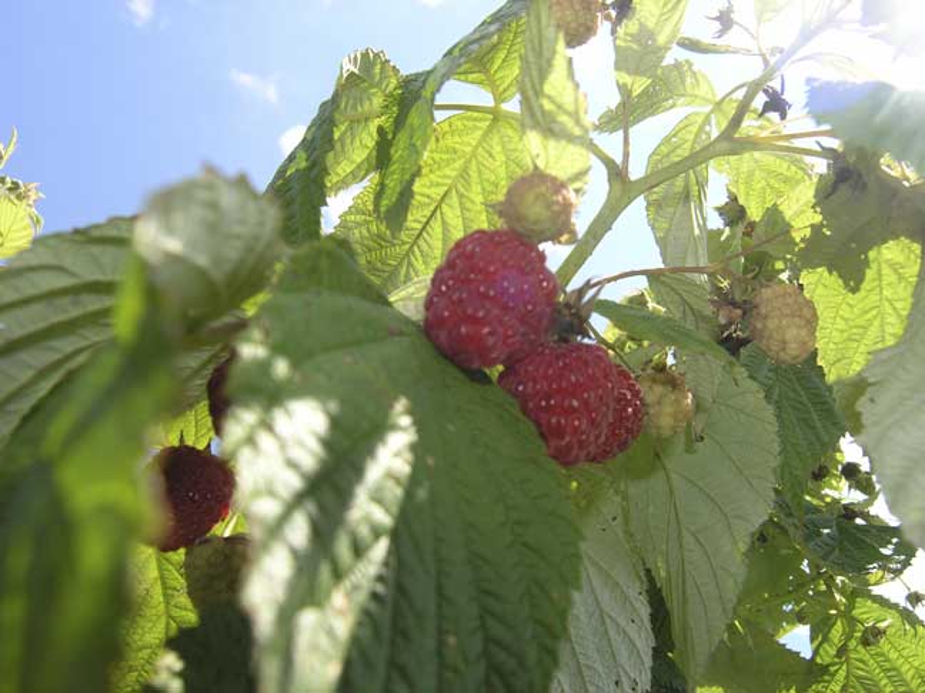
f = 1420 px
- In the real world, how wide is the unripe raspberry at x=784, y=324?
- 0.5 inches.
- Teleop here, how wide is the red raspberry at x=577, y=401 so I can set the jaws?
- 0.7 inches.
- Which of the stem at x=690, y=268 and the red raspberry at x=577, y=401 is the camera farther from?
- The stem.
